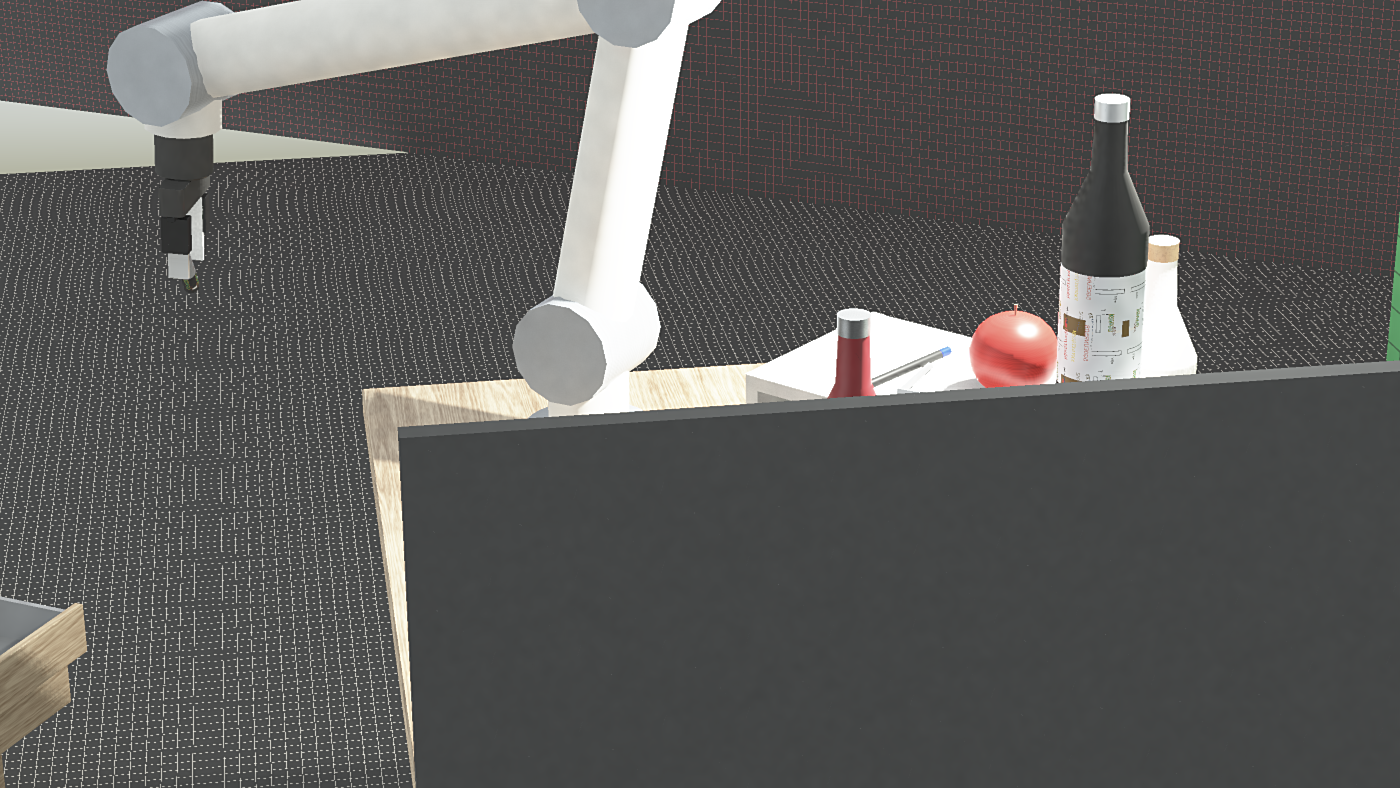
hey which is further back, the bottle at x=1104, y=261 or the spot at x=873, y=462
the bottle at x=1104, y=261
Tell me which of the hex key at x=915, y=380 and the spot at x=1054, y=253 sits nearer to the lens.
the hex key at x=915, y=380
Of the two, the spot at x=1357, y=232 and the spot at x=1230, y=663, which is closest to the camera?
the spot at x=1230, y=663
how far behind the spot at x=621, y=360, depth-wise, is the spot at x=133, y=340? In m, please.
3.0 m
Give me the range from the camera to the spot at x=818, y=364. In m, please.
2.7 m
